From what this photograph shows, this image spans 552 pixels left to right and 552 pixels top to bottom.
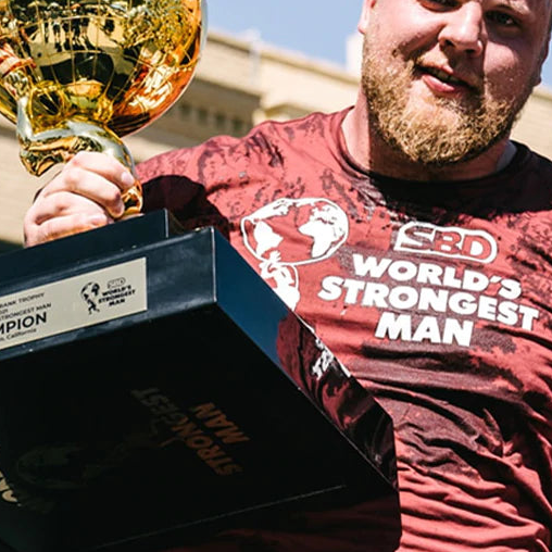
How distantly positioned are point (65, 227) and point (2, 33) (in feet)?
1.22

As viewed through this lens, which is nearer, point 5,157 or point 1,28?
point 1,28

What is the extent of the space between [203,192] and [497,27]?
50 centimetres

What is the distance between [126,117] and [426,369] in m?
0.56

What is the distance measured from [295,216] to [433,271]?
0.22 m

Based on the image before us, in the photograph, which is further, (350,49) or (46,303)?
(350,49)

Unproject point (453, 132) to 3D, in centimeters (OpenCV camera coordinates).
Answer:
(26, -21, 285)

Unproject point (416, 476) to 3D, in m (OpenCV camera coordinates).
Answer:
(0.19, 0.27, 2.67)

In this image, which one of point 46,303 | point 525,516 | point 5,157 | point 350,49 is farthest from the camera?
point 350,49

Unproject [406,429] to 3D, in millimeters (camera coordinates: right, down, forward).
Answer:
(181, 212, 2695)

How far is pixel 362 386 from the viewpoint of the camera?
2592 millimetres

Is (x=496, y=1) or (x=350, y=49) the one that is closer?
(x=496, y=1)

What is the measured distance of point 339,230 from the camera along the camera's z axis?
2.87 metres

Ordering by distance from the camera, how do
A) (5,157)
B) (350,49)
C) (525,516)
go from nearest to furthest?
(525,516) → (5,157) → (350,49)

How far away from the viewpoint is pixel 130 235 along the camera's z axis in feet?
7.65

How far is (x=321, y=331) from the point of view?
2769 mm

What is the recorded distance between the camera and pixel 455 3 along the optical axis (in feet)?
9.44

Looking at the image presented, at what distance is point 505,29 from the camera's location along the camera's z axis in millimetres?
2893

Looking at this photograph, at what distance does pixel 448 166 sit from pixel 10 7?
69cm

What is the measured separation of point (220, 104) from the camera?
13.6 m

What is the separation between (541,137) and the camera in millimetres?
15729

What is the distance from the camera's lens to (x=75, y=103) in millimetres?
2690

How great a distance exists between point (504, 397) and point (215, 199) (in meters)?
0.55
